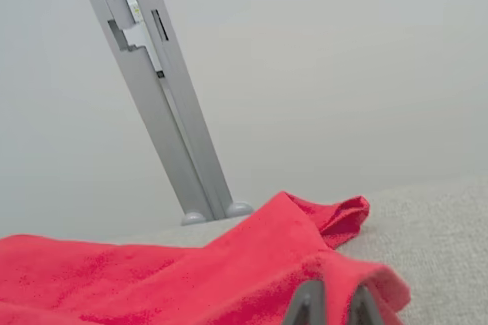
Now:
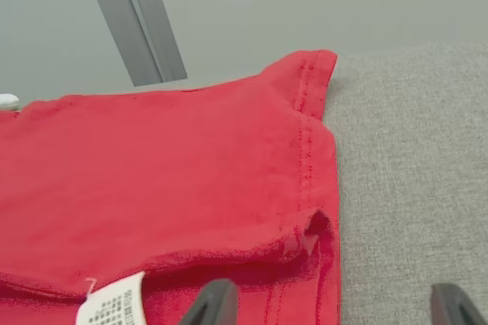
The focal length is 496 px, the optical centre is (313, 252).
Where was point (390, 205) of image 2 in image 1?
out of view
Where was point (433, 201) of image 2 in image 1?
out of view
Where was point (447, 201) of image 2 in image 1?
out of view
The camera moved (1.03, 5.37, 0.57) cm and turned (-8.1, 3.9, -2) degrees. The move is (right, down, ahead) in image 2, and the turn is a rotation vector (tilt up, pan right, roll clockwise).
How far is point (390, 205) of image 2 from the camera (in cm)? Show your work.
Same point in image 1: out of view, so can't triangulate
Depth ≈ 21.4 cm
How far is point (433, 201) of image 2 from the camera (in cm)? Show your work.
Same point in image 1: out of view, so can't triangulate
Depth ≈ 21.1 cm
